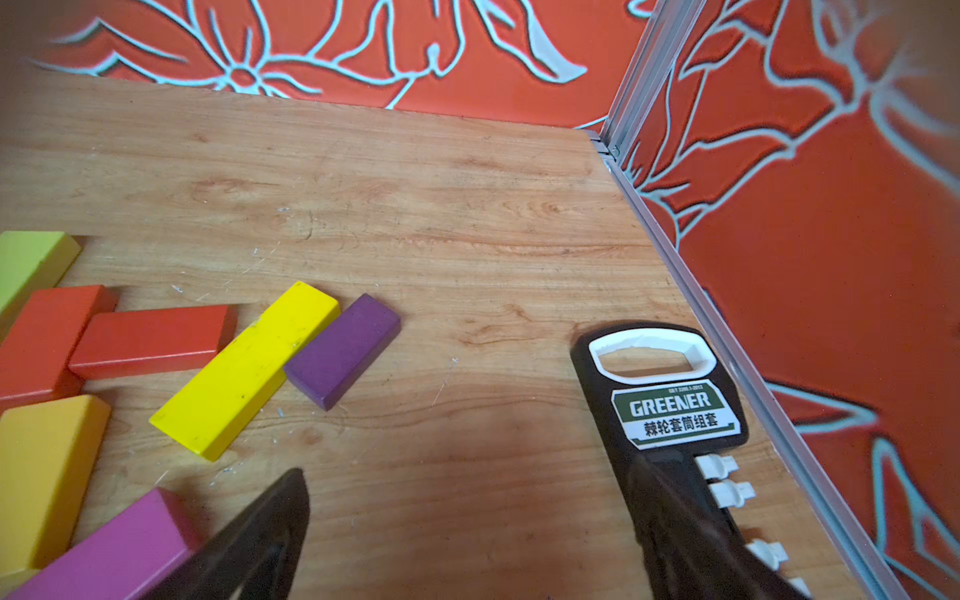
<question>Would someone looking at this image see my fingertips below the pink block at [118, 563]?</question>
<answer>No</answer>
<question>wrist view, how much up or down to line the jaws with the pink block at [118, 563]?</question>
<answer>Down 0.046 m</answer>
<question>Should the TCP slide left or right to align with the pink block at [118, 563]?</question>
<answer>Left</answer>
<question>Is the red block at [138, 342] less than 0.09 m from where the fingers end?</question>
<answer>No</answer>
